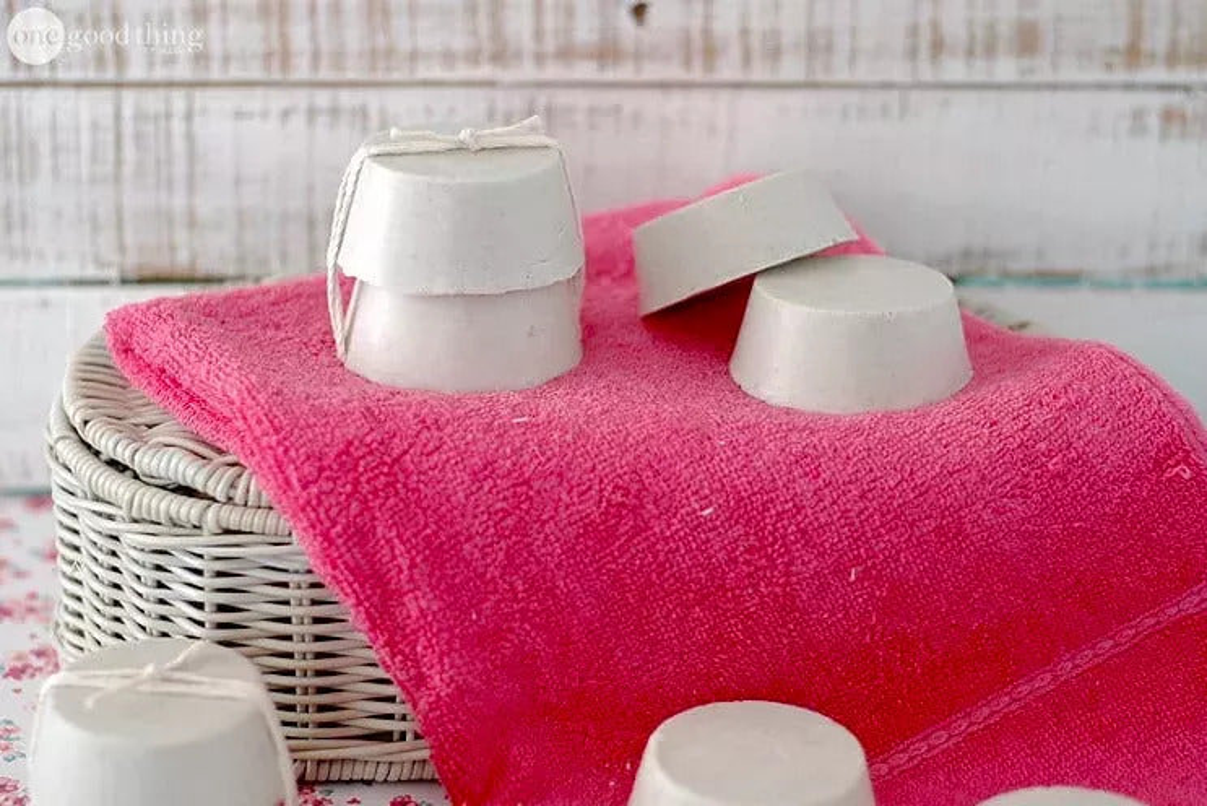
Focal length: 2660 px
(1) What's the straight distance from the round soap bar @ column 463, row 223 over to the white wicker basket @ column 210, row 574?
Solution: 0.126 meters
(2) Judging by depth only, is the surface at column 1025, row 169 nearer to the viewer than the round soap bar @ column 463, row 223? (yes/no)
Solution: no
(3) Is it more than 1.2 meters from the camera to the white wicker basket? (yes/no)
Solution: no
